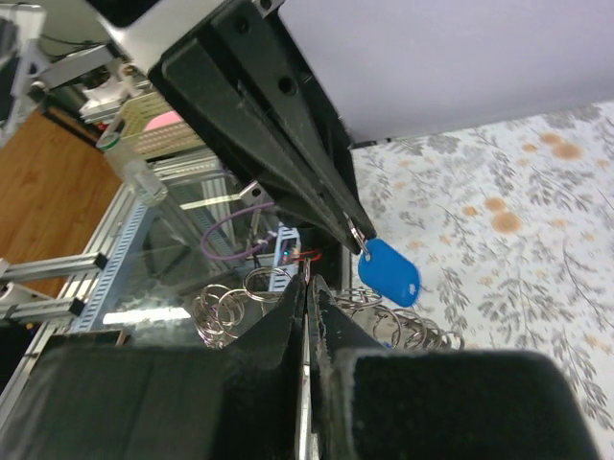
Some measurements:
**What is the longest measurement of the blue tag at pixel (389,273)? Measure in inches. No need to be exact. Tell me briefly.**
Probably 1 in.

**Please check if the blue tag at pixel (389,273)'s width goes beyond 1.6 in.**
No

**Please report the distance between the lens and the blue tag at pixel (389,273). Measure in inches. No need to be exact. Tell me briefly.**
I'd say 6 in.

